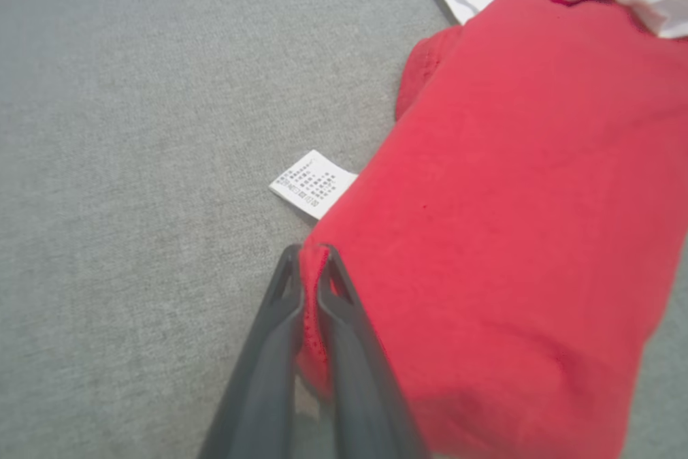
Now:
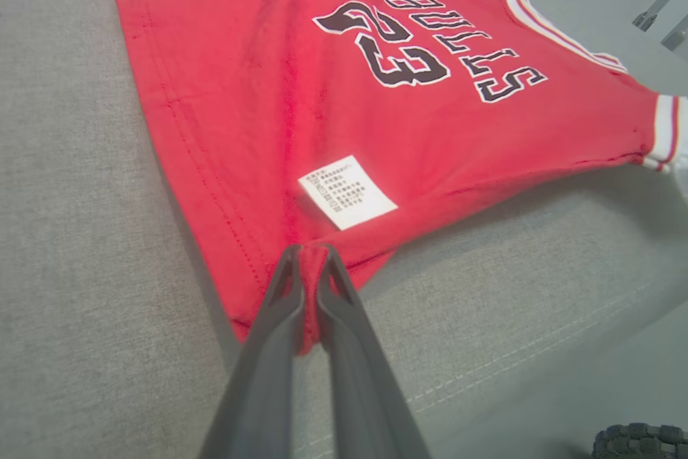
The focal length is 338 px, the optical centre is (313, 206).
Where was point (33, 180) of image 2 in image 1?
out of view
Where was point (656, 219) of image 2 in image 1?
out of view
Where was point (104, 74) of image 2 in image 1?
[87, 202]
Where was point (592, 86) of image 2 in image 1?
out of view
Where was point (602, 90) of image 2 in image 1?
out of view
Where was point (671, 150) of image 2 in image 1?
out of view
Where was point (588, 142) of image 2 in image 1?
out of view
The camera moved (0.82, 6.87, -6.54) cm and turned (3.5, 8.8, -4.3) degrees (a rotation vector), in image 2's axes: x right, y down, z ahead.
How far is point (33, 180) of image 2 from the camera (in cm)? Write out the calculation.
Match in image 1: out of view, so can't triangulate
Depth: about 13.8 cm
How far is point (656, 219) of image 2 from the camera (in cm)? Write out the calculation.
Match in image 1: out of view, so can't triangulate
Depth: about 22.9 cm
